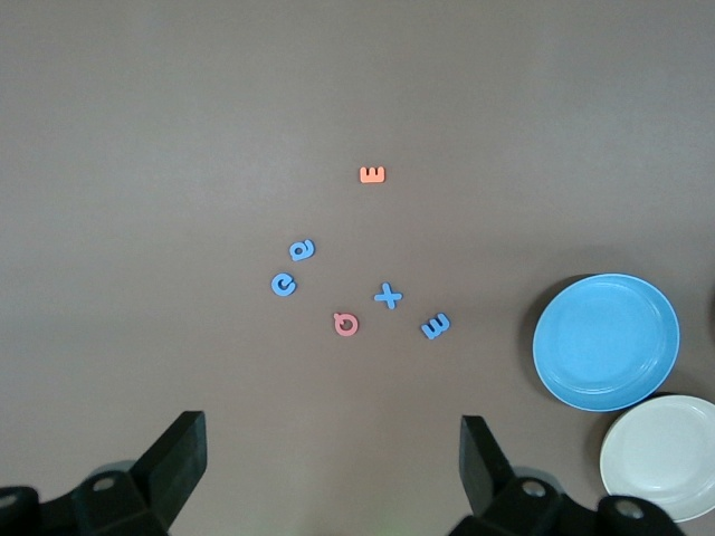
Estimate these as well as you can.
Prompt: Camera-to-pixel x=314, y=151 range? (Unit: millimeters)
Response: 585 mm

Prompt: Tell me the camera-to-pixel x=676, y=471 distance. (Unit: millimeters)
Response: 635 mm

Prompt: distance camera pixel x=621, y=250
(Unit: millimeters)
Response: 591 mm

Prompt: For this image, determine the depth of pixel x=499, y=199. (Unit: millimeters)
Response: 586 mm

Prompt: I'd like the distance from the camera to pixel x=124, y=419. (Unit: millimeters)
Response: 664 mm

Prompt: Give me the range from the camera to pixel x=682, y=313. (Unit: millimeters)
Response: 602 mm

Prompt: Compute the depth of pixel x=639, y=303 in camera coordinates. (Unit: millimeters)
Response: 594 mm

